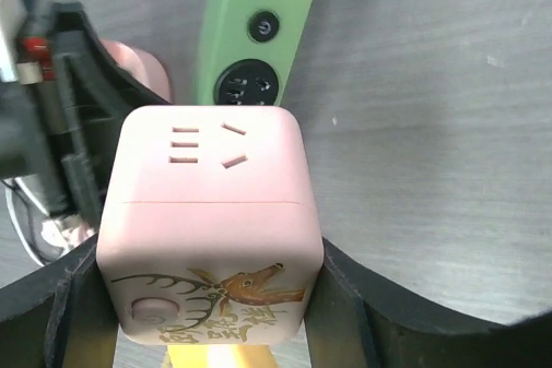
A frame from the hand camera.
is the pink cube adapter over 100 mm wide
[1] Yes [2] No
[2] No
Let me know the depth of the pink cube adapter.
[1] 59 mm [2] 100 mm [3] 35 mm [4] 21 mm
[2] 100 mm
